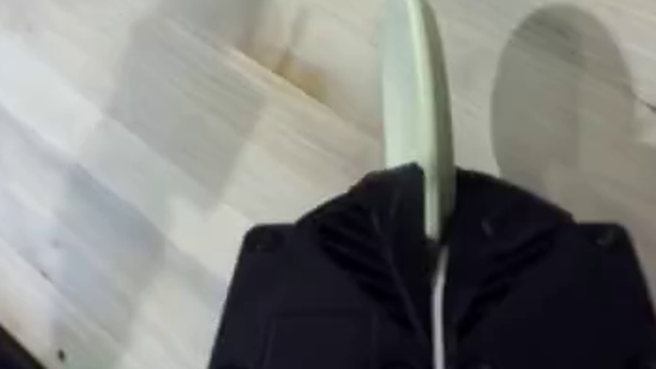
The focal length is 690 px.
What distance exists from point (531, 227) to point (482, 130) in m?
0.22

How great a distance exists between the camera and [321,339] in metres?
0.13

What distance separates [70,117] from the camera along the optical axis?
525 millimetres

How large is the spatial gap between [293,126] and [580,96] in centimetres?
17.5

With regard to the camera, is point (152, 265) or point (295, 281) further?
point (152, 265)

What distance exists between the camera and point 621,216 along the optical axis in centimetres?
33.1

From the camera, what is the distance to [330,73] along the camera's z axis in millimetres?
410

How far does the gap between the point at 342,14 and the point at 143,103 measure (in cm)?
16.4

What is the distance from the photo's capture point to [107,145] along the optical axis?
20.01 inches

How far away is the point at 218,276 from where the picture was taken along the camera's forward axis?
46.8 cm

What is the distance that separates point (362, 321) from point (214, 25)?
0.35 meters

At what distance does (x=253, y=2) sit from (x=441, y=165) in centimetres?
29.5

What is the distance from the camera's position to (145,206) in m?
0.49

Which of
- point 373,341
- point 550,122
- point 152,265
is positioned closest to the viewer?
point 373,341

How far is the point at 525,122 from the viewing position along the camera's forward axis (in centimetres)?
35.1

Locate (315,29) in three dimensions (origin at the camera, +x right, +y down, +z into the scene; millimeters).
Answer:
(-7, -94, 412)

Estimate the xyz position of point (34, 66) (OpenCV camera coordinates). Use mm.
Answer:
(-215, -89, 540)

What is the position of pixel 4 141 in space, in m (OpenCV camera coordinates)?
(-0.243, -0.034, 0.562)

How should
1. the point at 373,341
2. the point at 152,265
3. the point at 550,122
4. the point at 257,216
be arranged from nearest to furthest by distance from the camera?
the point at 373,341 → the point at 550,122 → the point at 257,216 → the point at 152,265

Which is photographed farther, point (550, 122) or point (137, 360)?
point (137, 360)

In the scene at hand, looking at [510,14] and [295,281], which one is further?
[510,14]

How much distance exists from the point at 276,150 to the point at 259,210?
40 millimetres

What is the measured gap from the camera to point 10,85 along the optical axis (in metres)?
0.56
